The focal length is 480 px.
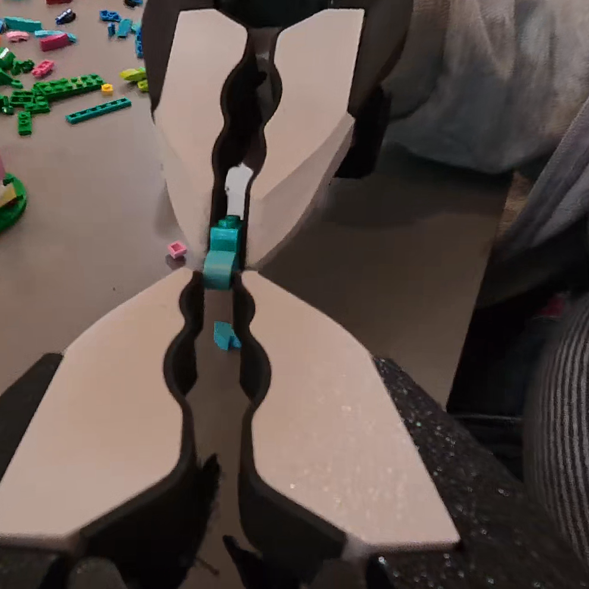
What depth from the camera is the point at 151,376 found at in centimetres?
8.6

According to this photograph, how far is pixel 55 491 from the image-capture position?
6.3 centimetres

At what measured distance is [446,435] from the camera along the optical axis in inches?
3.29

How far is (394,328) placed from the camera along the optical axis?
0.788ft

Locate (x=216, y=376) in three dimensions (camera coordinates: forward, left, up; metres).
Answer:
(0.203, 0.036, -0.036)

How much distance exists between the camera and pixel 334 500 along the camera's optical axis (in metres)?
0.069

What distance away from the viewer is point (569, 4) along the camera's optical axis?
0.288 m

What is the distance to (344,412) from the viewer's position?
85 mm

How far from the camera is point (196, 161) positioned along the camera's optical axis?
5.78 inches

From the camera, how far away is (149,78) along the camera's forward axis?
15.9cm
